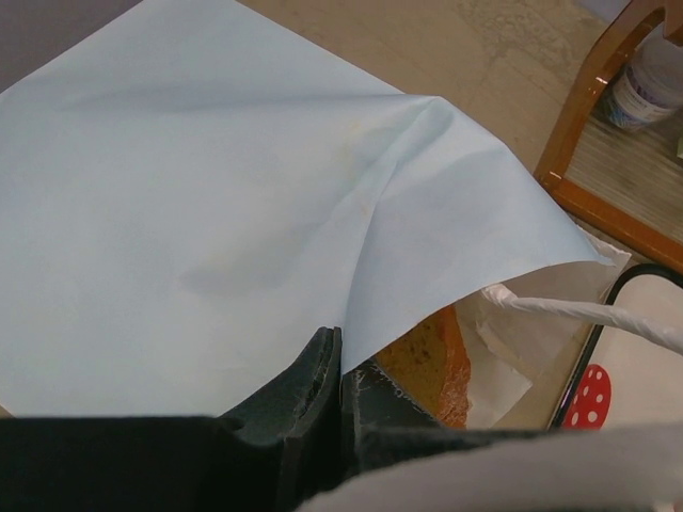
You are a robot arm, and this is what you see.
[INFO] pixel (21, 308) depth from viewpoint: 9.4 inches
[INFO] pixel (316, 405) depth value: 3.3 inches
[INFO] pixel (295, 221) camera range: 9.1 inches
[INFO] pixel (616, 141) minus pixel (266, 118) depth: 6.1 inches
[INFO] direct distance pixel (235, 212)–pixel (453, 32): 11.9 inches
